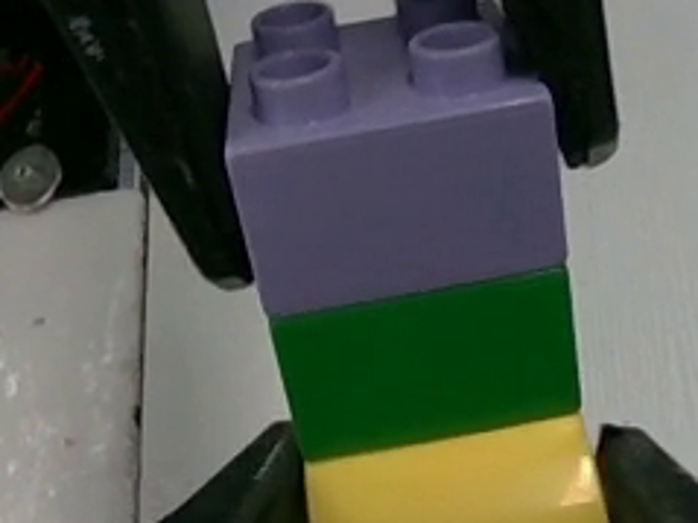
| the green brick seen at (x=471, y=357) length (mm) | 31 |
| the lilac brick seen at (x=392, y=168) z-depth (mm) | 112 |
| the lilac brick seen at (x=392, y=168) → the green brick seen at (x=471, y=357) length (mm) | 24 |
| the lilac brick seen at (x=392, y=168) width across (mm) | 31 |
